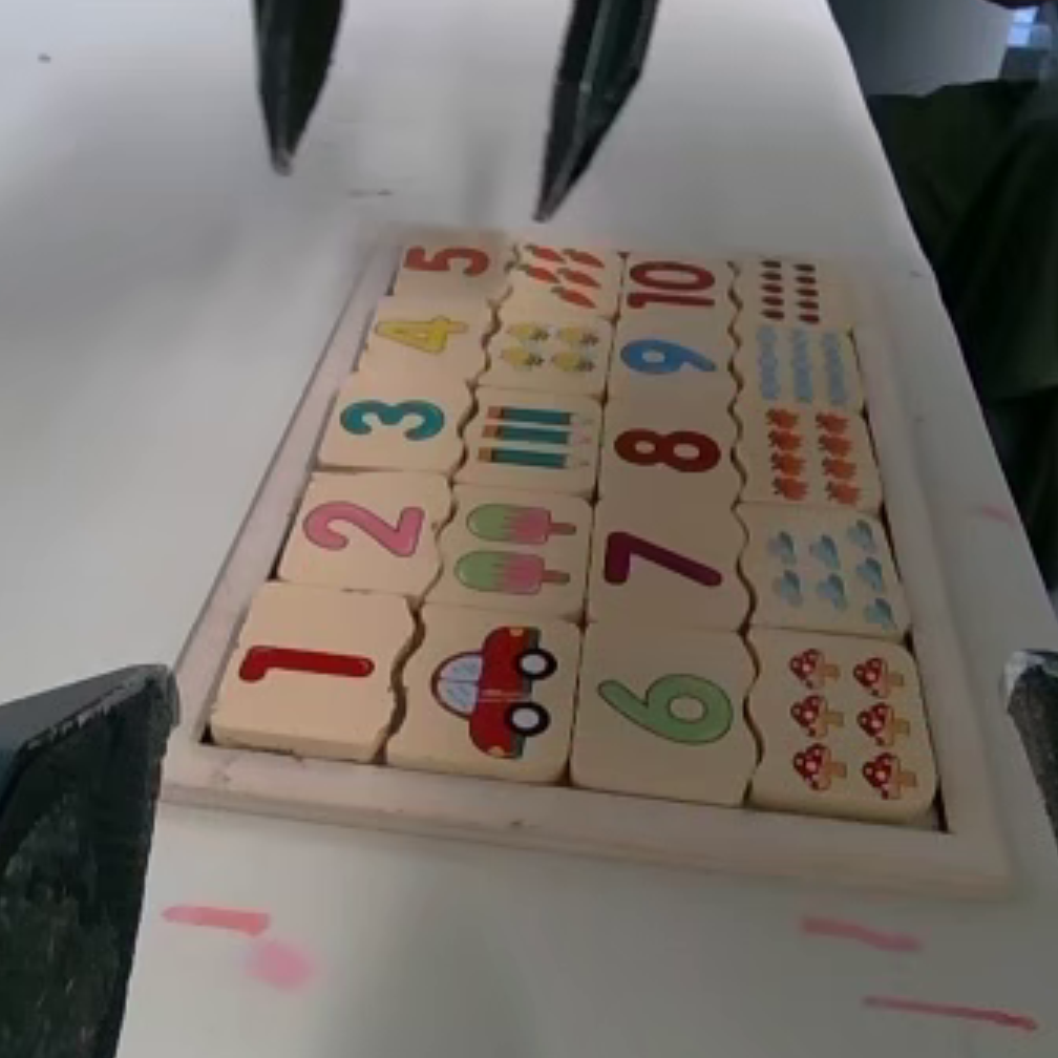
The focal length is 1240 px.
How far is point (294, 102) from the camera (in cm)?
32.4
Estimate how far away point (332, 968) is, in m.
0.165
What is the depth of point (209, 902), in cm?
17.2
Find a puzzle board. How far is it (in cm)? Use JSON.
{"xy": [580, 580], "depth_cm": 22.2}
